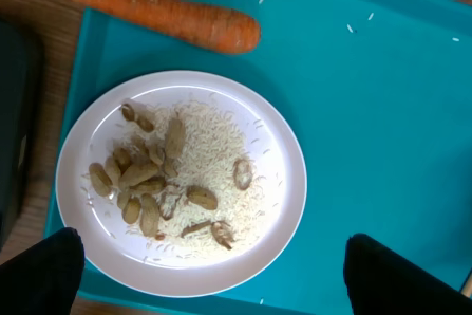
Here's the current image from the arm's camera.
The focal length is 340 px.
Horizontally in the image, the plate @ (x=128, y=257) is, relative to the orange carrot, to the left.
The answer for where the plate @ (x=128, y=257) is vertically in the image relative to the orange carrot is down.
